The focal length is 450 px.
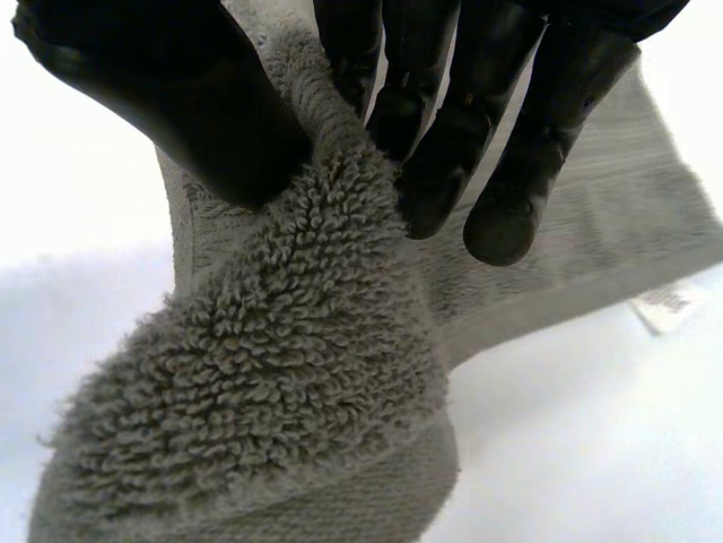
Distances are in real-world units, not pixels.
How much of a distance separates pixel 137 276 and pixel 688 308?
1.021 feet

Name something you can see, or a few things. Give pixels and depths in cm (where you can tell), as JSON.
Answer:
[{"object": "white label", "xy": [667, 307], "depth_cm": 26.3}, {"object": "towel", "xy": [272, 420]}]

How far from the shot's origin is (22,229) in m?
0.213

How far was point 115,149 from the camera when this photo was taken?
0.731 feet

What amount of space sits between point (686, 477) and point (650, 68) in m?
0.266

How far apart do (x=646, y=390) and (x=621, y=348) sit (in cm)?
2.8

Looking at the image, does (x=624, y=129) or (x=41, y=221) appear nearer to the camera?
(x=41, y=221)

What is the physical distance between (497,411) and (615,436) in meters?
0.072

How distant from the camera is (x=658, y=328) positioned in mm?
262

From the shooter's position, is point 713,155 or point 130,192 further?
point 713,155

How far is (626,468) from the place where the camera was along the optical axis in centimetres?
24.8

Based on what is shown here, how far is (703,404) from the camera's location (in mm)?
260

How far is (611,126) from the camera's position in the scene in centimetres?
27.9

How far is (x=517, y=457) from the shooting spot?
0.241 metres

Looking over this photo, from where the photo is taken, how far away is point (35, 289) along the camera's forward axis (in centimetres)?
21.0

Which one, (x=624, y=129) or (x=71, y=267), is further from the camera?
(x=624, y=129)

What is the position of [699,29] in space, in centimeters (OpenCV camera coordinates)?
(25.0, -17.3, 32.2)

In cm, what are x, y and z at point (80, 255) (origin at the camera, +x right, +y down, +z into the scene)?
(-13.4, -0.6, 21.4)
